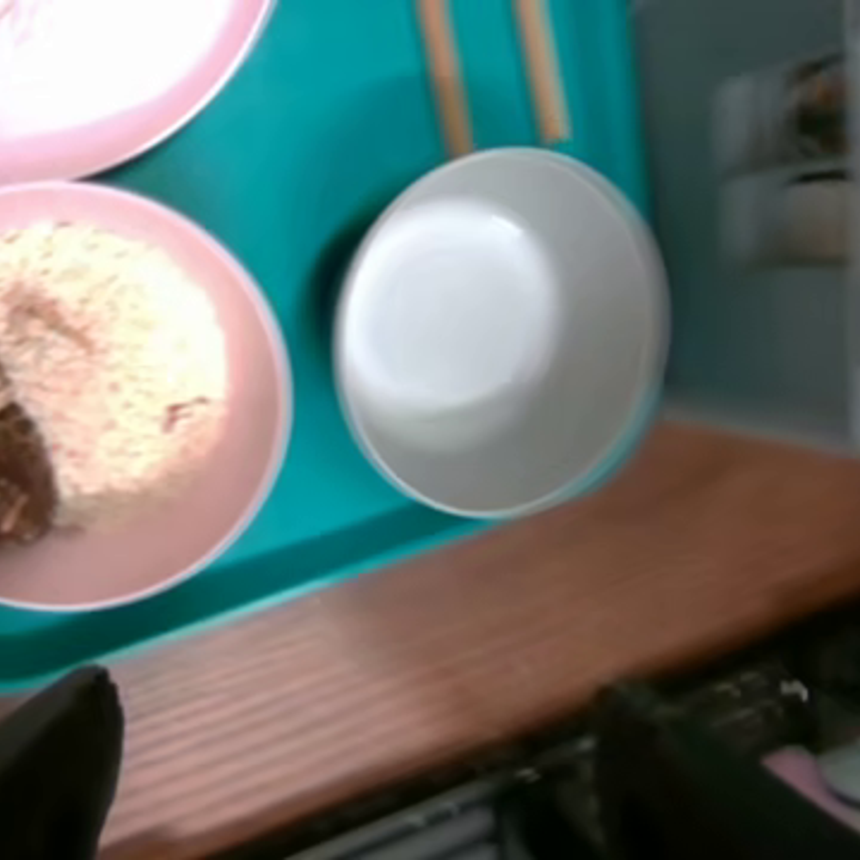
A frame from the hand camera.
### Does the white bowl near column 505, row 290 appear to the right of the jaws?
yes

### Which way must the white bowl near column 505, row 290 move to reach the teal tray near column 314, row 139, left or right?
left

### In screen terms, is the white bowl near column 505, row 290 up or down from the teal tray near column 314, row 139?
down

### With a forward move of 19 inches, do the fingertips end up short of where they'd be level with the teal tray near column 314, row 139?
no

